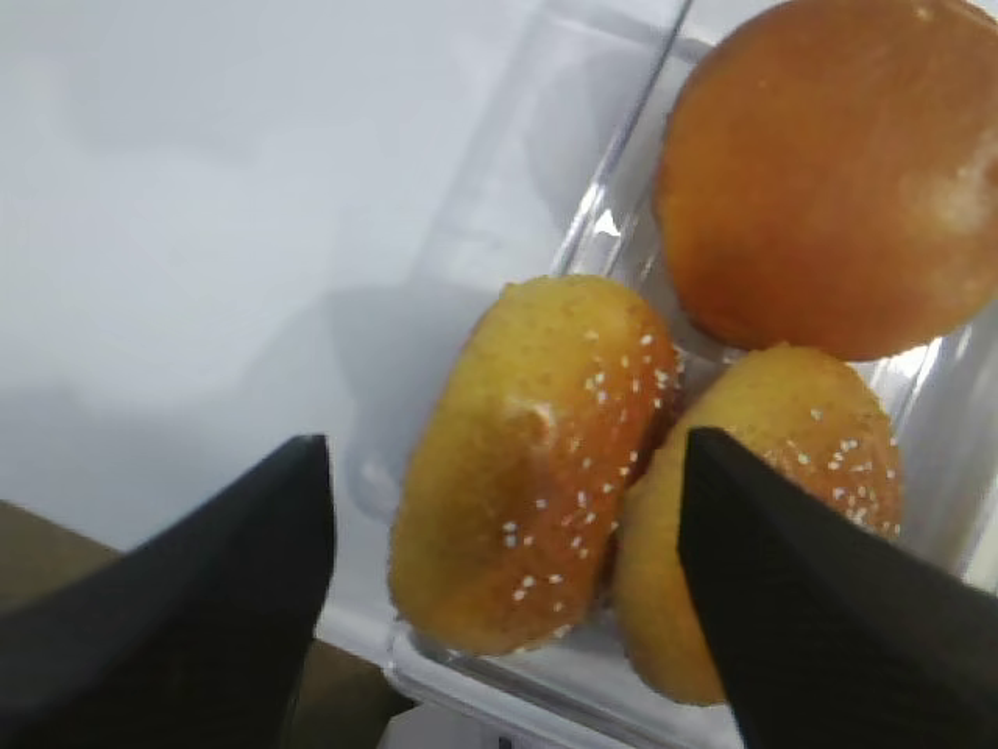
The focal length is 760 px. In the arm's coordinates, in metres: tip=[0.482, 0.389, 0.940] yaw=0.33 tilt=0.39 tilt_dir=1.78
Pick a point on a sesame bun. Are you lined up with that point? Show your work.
Sesame bun: pixel (530, 462)
Where the gripper would land: (496, 482)
Gap right in the image ≈ 0.008 m
Gap up in the image ≈ 0.004 m
Image right, in the arm's axes = (cos(yaw), sin(yaw)) = (cos(0.33), sin(0.33)) = (0.946, 0.324)
Image up, in the arm's axes = (-sin(yaw), cos(yaw)) = (-0.324, 0.946)
Move = gap right × image right + gap up × image up = 0.008 × (0.946, 0.324) + 0.004 × (-0.324, 0.946) = (0.006, 0.006) m
New position = tip + move = (0.482, 0.389) + (0.006, 0.006) = (0.488, 0.395) m
Distance to move = √(0.006² + 0.006²) = 0.008 m
Lined up (within 0.02 m)? 0.008 < 0.02, so yes
